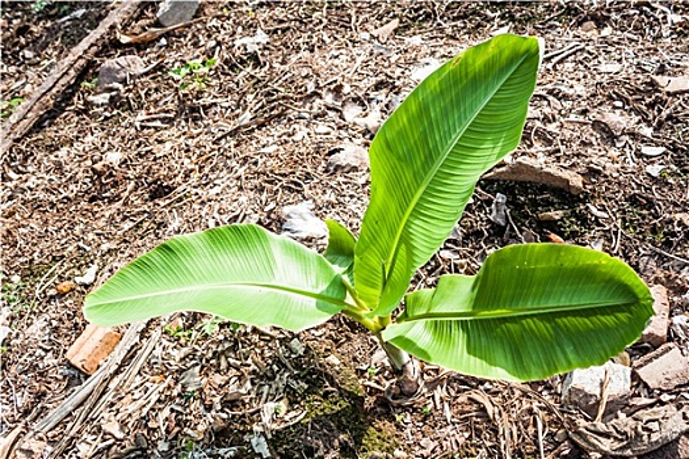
Looking at the piece of wood at (x=92, y=380) and the leaf midrib at (x=226, y=287), the one further back is the piece of wood.
Of the leaf midrib at (x=226, y=287) and the banana plant at (x=399, y=239), the bigger one in real life is the banana plant.
